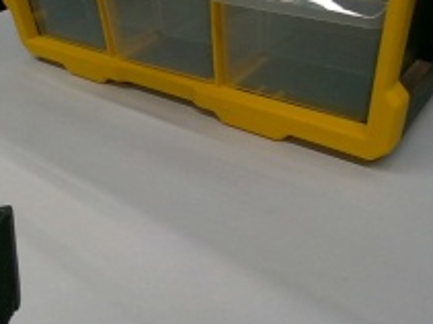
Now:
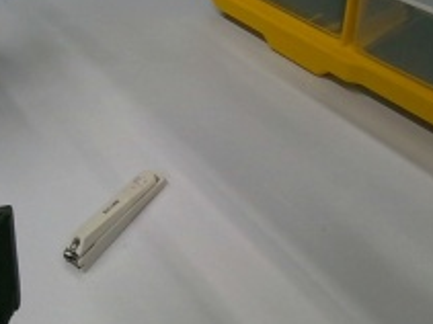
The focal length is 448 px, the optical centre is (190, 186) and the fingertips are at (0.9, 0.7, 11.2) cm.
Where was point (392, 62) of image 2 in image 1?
[141, 61]
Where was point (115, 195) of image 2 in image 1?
out of view
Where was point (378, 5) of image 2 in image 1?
[130, 30]
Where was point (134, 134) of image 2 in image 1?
out of view
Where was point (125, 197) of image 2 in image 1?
out of view
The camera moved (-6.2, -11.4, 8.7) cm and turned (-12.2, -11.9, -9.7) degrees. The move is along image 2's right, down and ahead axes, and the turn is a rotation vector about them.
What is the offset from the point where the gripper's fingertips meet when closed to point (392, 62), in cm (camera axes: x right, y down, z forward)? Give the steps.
Same point in image 1: (141, 61)
Lens distortion: small
Corrected for the turn = (141, 61) rotated by (12.2, 11.9, 9.7) degrees = (267, -50)
Disparity in x = 267 − 392 = -125 px
Pixels from centre = 267 − 190 = 77 px
Depth = (focal length × move right − pixels from centre × move ahead) / disparity = (448 × (-6.2) − 77 × 8.7) / (-125) = (-2777.6 − 669.9) / (-125) = -3447.5 / (-125) = 27.6 cm
Right of the camera ≈ 12.6 cm
Down from the camera ≈ -7.7 cm
From the fingertips = (right, down, depth) − fingertips = (12.6, -7.7, 27.6) − (0.9, 0.7, 11.2) = (11.7, -8.4, 16.4) cm
Between the fingers? no
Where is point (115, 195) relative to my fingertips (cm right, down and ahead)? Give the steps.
Same point in image 1: out of view, so can't triangulate
Depth by eye ≈ 24.9 cm
Right of the camera = (x − centre x) × depth / focal length = (115 − 190) × 24.9 / 448 = -4.2 cm
Down from the camera = (y − centre y) × depth / focal length = (195 − 186) × 24.9 / 448 = 0.5 cm
From the fingertips = (right, down, depth) − fingertips = (-4.2, 0.5, 24.9) − (0.9, 0.7, 11.2) = (-5.1, -0.2, 13.7) cm
Between the fingers? no
